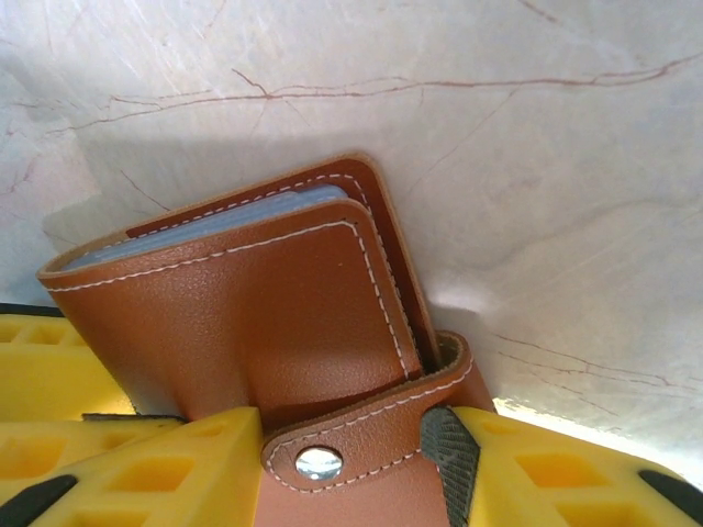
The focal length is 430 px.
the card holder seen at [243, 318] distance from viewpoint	8 centimeters
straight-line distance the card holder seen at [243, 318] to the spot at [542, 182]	6 centimeters
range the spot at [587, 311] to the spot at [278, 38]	7 centimeters
